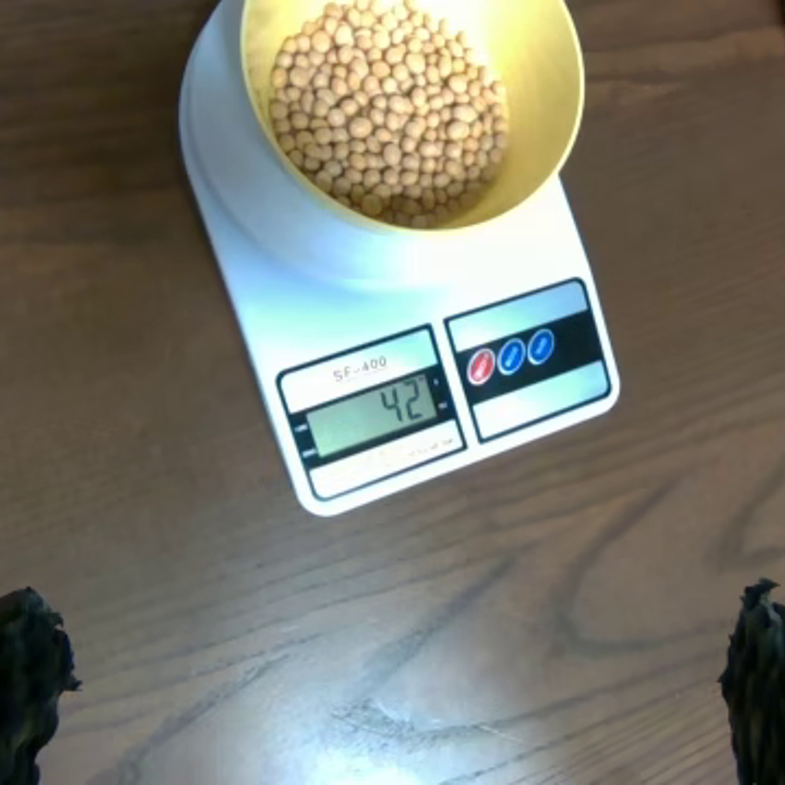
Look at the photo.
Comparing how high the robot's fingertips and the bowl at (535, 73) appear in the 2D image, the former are lower.
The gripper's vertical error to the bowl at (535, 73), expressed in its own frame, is 6.3 cm up.
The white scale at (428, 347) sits 20.6 cm from the gripper's fingertips.
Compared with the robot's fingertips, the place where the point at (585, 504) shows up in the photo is higher.
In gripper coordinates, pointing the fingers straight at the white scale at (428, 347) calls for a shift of 1.1 cm right and 4.0 cm down.
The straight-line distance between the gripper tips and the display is 19.7 cm.
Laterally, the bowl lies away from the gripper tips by 5.0 cm right.
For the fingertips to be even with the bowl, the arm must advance 22.4 cm.
